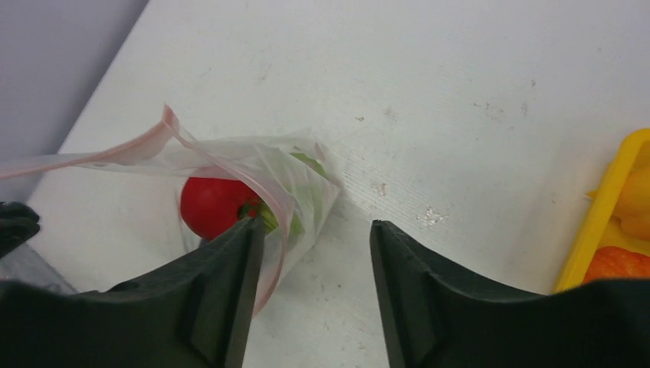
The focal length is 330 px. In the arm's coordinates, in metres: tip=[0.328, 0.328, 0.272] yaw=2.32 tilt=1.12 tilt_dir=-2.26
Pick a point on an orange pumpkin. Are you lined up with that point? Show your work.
Orange pumpkin: pixel (617, 264)
Where the gripper would land if lowered vertically: (380, 246)
Offset right in the image ≈ 0.212 m
Offset up in the image ≈ -0.021 m
Image right, in the arm's axes = (cos(yaw), sin(yaw)) = (cos(2.32), sin(2.32)) = (-0.681, 0.732)
Image up, in the arm's axes = (-sin(yaw), cos(yaw)) = (-0.732, -0.681)
Move = offset right * image right + offset up * image up = 0.212 * (-0.681, 0.732) + (-0.021) * (-0.732, -0.681) = (-0.129, 0.169) m
Target = tip + move = (0.328, 0.328) + (-0.129, 0.169) = (0.199, 0.497) m
Distance to move = sqrt((-0.129)^2 + 0.169^2) = 0.213 m
Lined up (within 0.02 m)? 0.213 >= 0.02, so no
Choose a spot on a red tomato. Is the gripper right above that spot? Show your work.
Red tomato: pixel (215, 198)
Where the gripper would land if lowered vertically: (380, 246)
Offset right in the image ≈ -0.130 m
Offset up in the image ≈ 0.039 m
Image right, in the arm's axes = (cos(yaw), sin(yaw)) = (cos(2.32), sin(2.32)) = (-0.681, 0.732)
Image up, in the arm's axes = (-sin(yaw), cos(yaw)) = (-0.732, -0.681)
Move = offset right * image right + offset up * image up = -0.130 * (-0.681, 0.732) + 0.039 * (-0.732, -0.681) = (0.060, -0.122) m
Target = tip + move = (0.328, 0.328) + (0.060, -0.122) = (0.388, 0.206) m
Distance to move = sqrt(0.060^2 + (-0.122)^2) = 0.136 m
Lined up (within 0.02 m)? 0.136 >= 0.02, so no
